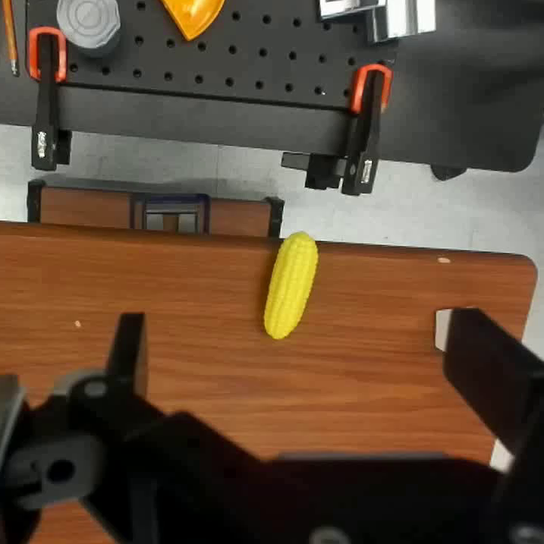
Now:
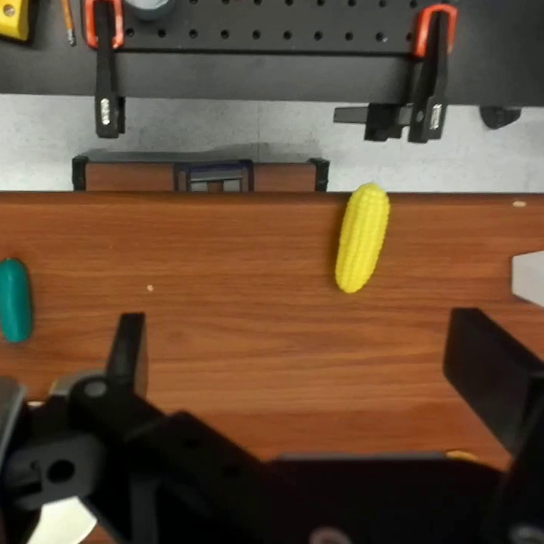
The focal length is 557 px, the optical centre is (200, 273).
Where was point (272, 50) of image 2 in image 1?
[215, 95]
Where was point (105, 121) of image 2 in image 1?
[41, 154]
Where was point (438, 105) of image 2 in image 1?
[369, 160]
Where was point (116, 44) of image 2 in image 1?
[59, 78]
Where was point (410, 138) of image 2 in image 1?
[343, 190]
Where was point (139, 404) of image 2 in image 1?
on the gripper
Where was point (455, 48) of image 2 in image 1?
[388, 107]
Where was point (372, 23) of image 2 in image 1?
[312, 77]
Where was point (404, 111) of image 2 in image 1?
[341, 163]
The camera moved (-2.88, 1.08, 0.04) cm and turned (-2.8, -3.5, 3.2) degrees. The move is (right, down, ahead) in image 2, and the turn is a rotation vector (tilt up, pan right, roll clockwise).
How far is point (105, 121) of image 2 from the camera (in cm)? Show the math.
Match in image 1: (41, 154)
Lens distortion: small
Without the rotation = (41, 154) rotated by (2.8, 3.5, -3.2) degrees = (69, 135)
Shift in x = 69 - 105 = -36 px
Pixels from centre = 69 - 200 = -131 px
Depth = (focal length * move right - pixels from centre * move ahead) / shift = (557 * (-2.88) - (-131) * 0.04) / (-36) = (-1604.16 - (-5.24)) / (-36) = -1598.92 / (-36) = 44.4 cm
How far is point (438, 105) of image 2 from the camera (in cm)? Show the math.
Match in image 1: (369, 160)
Lens distortion: small
Without the rotation = (369, 160) rotated by (2.8, 3.5, -3.2) degrees = (402, 118)
Shift in x = 402 - 438 = -36 px
Pixels from centre = 402 - 200 = 202 px
Depth = (focal length * move right - pixels from centre * move ahead) / shift = (557 * (-2.88) - 202 * 0.04) / (-36) = (-1604.16 - 8.08) / (-36) = -1612.24 / (-36) = 44.8 cm
